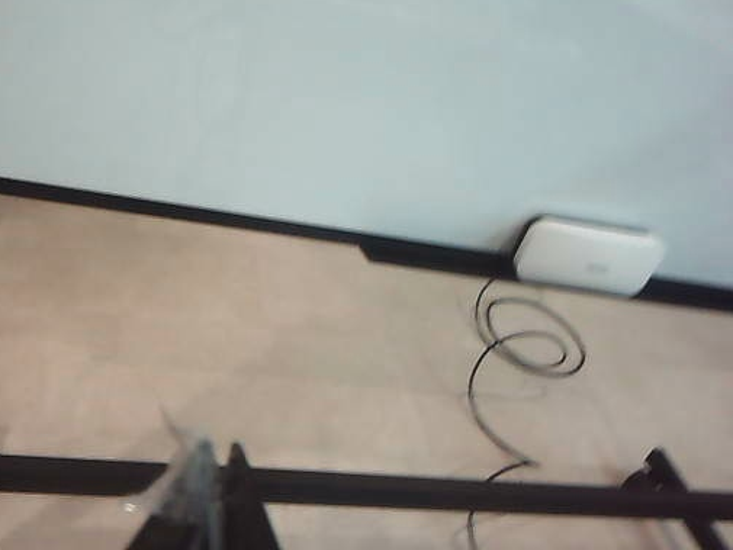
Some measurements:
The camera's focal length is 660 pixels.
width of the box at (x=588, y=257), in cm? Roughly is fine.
6 cm
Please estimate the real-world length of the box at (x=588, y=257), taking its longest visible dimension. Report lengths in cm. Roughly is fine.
13 cm
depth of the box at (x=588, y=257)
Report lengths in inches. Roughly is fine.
23 in
